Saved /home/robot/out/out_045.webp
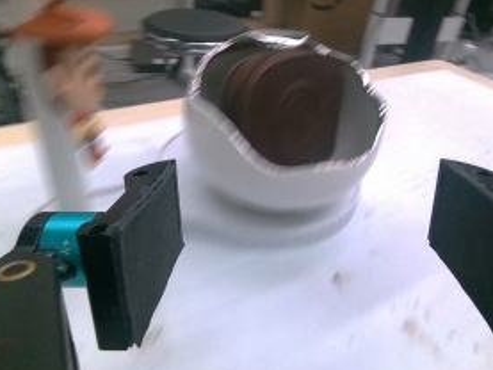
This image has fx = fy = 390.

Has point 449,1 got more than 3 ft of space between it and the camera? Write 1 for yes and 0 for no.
1

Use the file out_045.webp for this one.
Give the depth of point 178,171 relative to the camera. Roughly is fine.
Around 1 ft

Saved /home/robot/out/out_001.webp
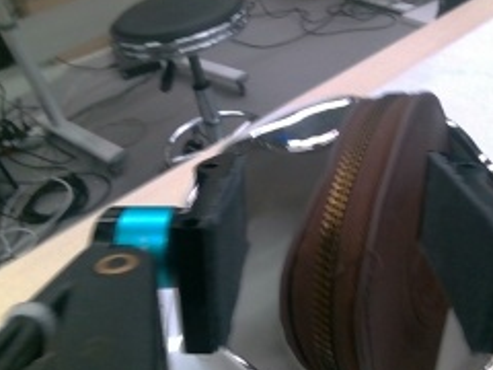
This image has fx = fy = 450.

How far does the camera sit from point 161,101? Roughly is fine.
Around 6 ft

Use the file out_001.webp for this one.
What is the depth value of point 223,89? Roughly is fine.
Around 6 ft

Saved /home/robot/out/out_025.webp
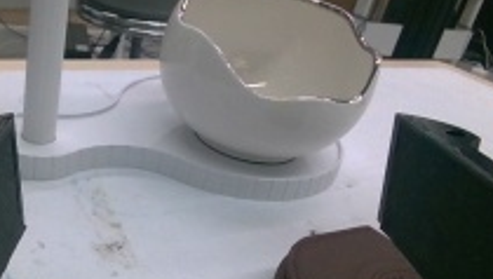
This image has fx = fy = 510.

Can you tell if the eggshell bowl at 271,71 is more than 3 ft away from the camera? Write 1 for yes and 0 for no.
0

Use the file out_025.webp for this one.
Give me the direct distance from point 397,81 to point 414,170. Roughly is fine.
Around 2 ft

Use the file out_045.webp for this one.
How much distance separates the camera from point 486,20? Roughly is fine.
Around 11 ft

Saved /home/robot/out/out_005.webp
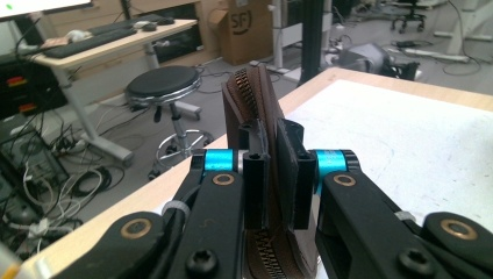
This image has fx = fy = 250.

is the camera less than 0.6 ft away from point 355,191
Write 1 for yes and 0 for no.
1

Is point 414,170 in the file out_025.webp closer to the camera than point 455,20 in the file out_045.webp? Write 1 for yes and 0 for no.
1

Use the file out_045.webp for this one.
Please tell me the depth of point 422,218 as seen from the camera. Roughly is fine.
Around 1 ft

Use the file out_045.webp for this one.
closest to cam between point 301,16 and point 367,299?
Point 367,299

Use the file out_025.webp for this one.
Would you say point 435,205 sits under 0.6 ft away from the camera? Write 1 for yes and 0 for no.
1

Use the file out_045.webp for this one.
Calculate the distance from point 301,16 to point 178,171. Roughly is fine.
Around 8 ft

